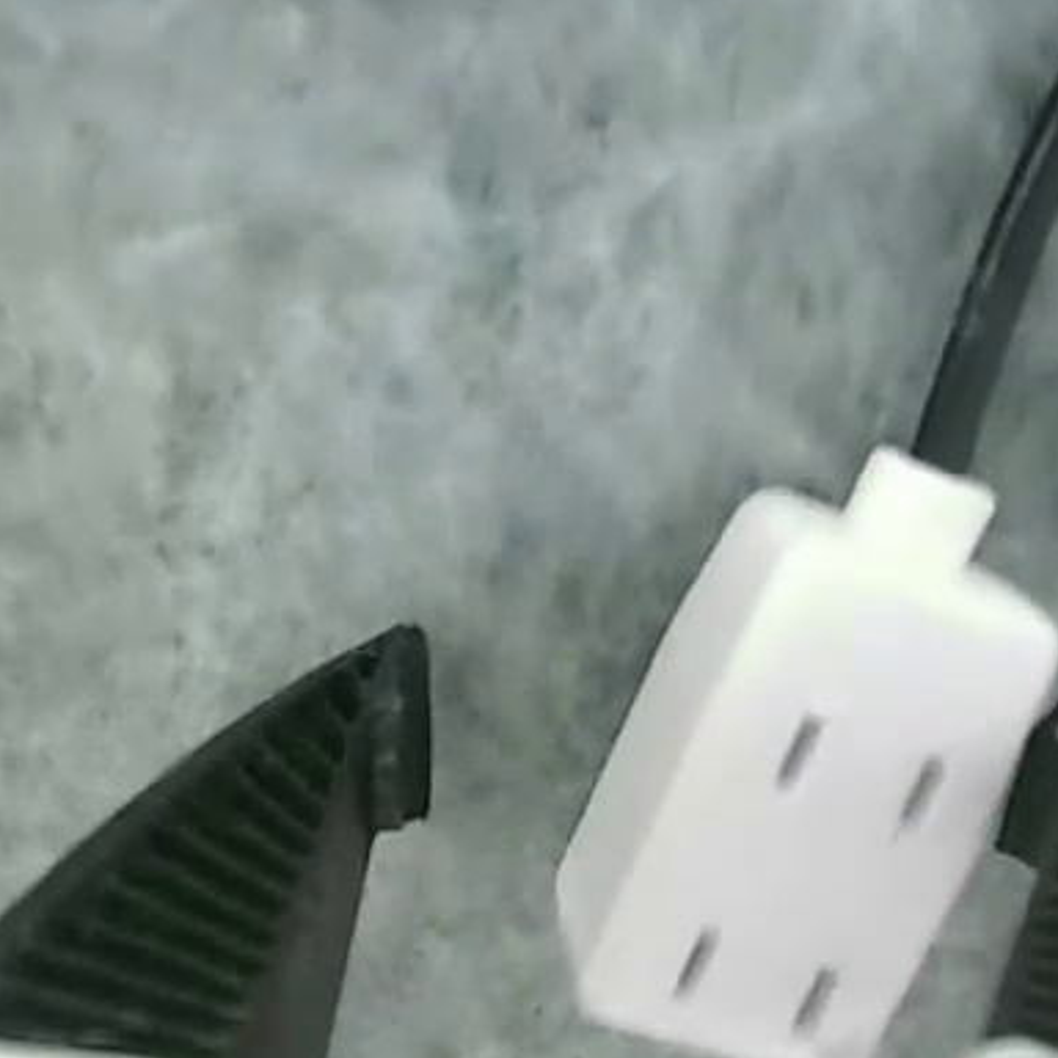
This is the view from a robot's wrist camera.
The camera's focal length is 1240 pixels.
Work out how long the white plug at x=781, y=844 is. Round it.
Answer: 6 centimetres
Can I get the width of the white plug at x=781, y=844? Round it.
Answer: 3 centimetres
How far is the white plug at x=781, y=844 from me, looking through this camera? Round it.
Answer: 11 centimetres
